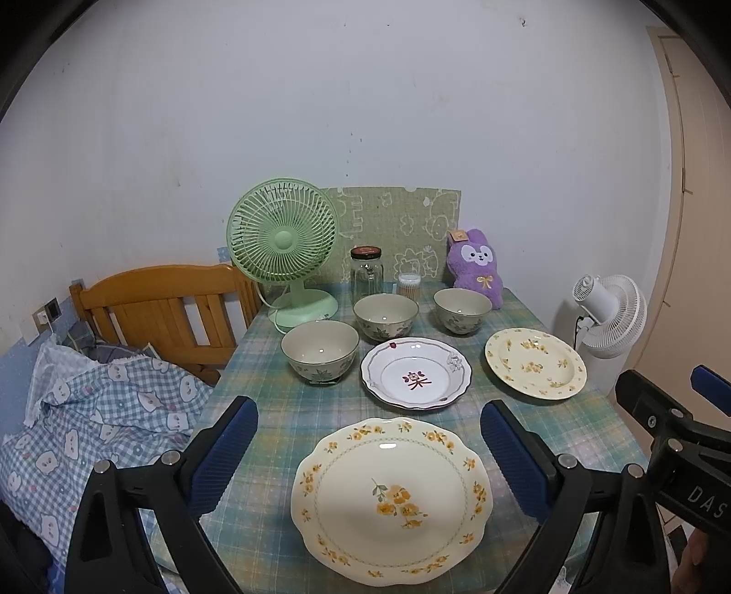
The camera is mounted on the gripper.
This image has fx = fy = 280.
How far is the point at [472, 188] from me, looking through this camera, in millimeters?

Measured from the camera, the point at [472, 188] is 658 mm away.

Please determine how far apart the point at [468, 301] and the point at [368, 452] are. I need it in millimeters.

As the crow flies, the point at [468, 301] to the point at [368, 452] is 405 mm.

Which has the larger depth value, the point at [368, 452] or the point at [386, 82]?

Of the point at [368, 452] and the point at [386, 82], the camera is farther from the point at [386, 82].

Identify the one closer to the camera: the point at [274, 498] or the point at [401, 160].

Checking the point at [274, 498] against the point at [401, 160], the one with less depth is the point at [274, 498].

Tell me how far into the scene the point at [468, 301] sits, measured from the camera. I need it in millimeters.

In camera coordinates, the point at [468, 301] has a depth of 592 mm.

depth of the point at [543, 127]
I need it in millimeters.

Relative to the camera, the point at [543, 127] sits at a depth of 551 mm.

